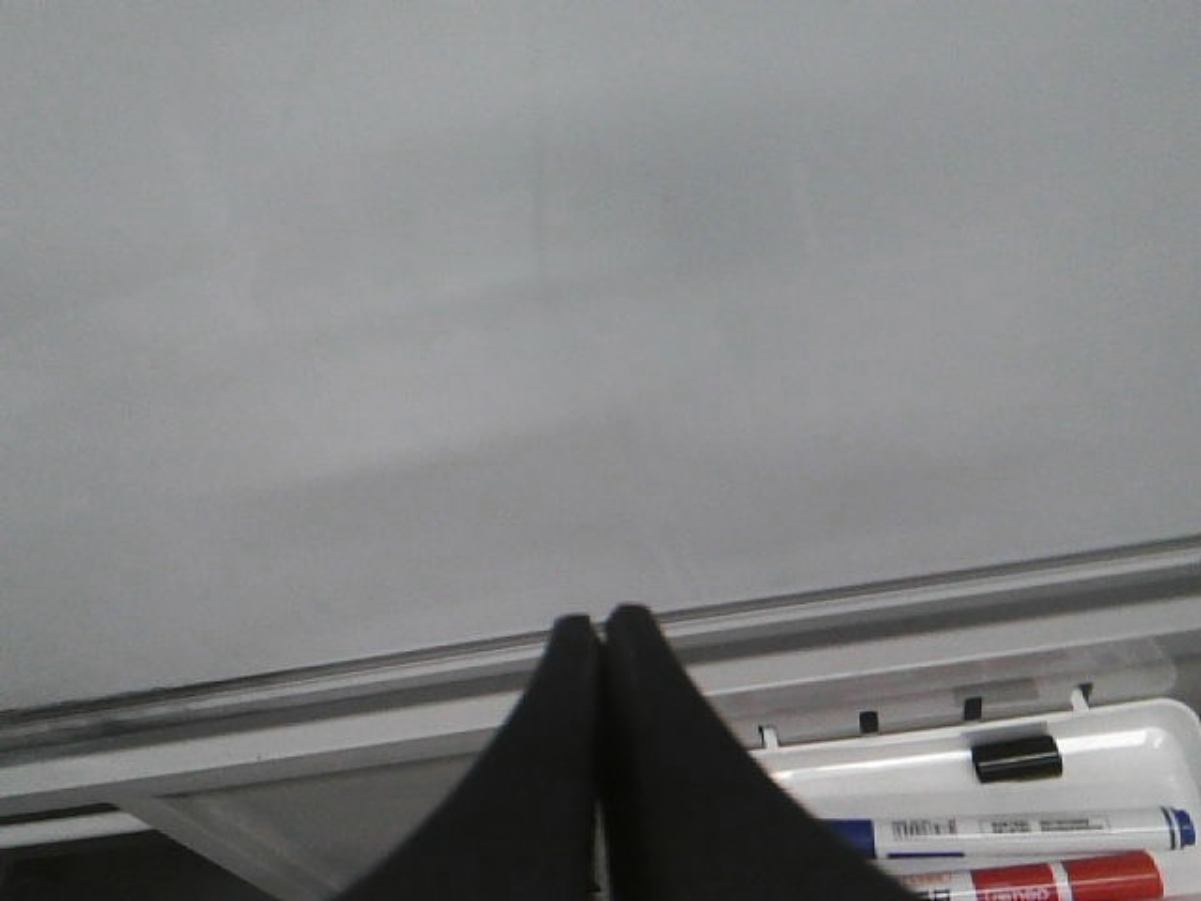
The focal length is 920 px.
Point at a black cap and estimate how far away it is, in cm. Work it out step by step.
Position in the image: (1016, 757)
Edges: (1014, 737), (1019, 781)
Size in pixels = √((1019 - 1014)² + (781 - 737)²) = 44 px
Real size ≈ 1.7 cm
Distance from the camera = focal length × real size / size in pixels = 920 × 1.7 / 44 = 35.5 cm
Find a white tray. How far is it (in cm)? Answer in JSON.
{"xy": [1128, 742], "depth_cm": 35.4}
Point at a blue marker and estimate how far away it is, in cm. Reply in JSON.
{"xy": [1016, 828], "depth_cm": 34.6}
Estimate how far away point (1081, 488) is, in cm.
24.6
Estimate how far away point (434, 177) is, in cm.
17.6
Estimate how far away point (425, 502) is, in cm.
24.4
